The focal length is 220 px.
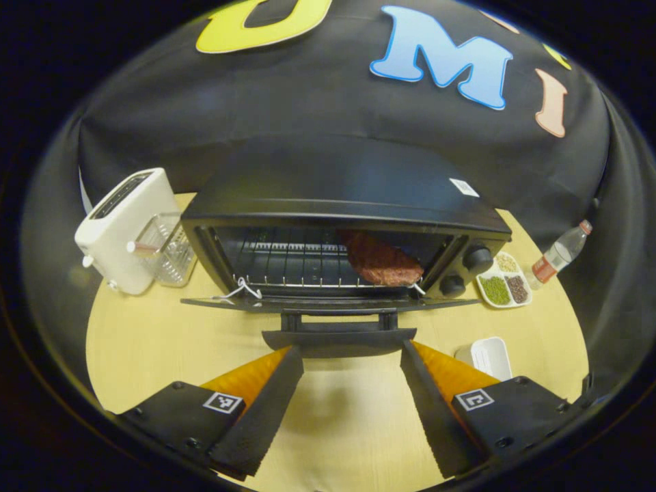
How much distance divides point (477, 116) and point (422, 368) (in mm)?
607

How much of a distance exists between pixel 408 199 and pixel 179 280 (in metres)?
0.36

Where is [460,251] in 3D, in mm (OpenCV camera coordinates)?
(126, 5, 182)

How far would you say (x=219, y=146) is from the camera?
444mm

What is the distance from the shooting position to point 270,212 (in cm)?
14.8

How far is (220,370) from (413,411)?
254 mm

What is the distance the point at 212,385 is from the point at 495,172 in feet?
2.50

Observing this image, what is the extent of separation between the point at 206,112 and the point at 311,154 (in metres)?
0.38

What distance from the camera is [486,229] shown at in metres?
0.16

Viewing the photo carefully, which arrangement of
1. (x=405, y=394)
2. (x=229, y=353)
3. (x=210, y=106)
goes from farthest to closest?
(x=210, y=106) > (x=229, y=353) > (x=405, y=394)

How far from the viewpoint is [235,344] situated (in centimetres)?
24.7

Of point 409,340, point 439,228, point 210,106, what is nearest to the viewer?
point 409,340

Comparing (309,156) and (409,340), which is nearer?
(409,340)

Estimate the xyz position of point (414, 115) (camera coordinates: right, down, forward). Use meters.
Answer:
(0.190, -0.345, 0.391)

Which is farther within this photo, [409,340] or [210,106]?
[210,106]

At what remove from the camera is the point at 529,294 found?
0.31 m

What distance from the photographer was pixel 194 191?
543 mm

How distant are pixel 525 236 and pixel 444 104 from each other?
1.665 feet

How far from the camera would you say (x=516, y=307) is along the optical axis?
296 mm

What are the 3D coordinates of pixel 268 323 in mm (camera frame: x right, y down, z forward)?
(-84, 120, 276)

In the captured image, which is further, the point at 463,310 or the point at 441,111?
the point at 441,111

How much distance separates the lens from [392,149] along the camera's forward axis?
0.955 ft

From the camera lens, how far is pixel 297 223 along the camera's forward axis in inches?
5.93
